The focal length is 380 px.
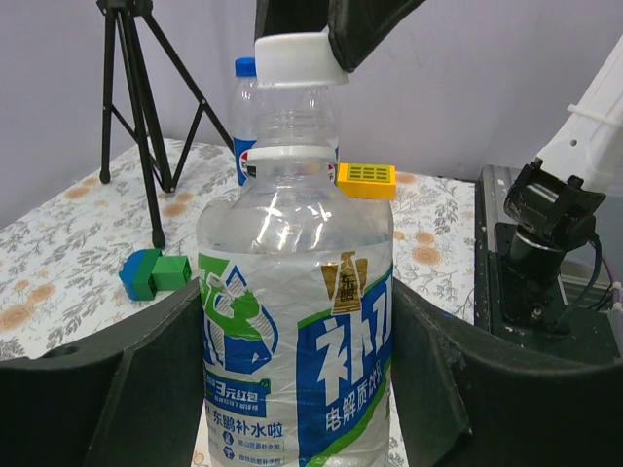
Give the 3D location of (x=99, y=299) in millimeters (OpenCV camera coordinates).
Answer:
(-257, 78, 477)

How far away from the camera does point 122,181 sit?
28.07 inches

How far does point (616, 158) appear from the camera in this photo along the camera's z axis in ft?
1.22

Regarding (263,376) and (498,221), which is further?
(498,221)

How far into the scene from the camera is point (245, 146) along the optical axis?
1.686 ft

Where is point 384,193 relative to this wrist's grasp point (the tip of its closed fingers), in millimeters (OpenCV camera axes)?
(137, -91, 489)

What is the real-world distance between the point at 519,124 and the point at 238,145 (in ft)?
1.63

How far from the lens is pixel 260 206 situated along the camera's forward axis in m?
0.12

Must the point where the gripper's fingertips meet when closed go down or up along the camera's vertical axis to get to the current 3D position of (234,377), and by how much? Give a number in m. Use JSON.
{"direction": "down", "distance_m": 0.023}

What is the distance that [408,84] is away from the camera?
67.9 centimetres

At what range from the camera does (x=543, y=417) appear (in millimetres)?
52

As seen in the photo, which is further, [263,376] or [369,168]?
[369,168]

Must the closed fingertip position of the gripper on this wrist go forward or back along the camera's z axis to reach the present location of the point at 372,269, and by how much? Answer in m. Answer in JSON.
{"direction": "back", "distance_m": 0.037}

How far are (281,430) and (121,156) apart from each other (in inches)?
32.13

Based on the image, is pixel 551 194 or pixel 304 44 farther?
pixel 551 194

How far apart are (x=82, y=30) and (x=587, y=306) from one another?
2.986 ft

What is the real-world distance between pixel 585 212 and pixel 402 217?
0.25m

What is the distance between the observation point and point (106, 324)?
0.45 metres

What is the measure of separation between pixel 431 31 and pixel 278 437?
2.237 feet

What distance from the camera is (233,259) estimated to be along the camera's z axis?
0.350 feet

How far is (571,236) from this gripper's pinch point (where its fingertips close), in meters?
0.39

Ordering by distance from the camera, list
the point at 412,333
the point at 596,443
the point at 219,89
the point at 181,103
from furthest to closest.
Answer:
the point at 181,103, the point at 219,89, the point at 412,333, the point at 596,443

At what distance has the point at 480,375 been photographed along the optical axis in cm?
6.5

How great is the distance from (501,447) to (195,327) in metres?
0.09

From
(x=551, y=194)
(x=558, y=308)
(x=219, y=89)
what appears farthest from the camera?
(x=219, y=89)

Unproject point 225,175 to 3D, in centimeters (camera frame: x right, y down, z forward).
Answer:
(-14.9, -11.6, 72.4)

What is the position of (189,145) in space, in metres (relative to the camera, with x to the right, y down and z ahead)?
(-0.193, -0.154, 0.641)
